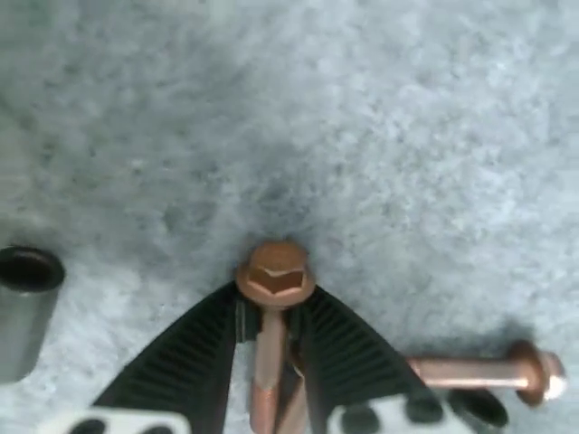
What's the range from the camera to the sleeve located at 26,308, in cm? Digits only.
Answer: 10.4
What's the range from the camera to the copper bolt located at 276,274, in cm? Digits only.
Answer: 10.5
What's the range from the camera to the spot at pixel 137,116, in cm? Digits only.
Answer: 10.1
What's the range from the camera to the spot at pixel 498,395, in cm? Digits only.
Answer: 16.6
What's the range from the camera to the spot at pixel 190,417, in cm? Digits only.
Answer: 7.9
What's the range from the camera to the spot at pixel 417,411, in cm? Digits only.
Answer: 7.5
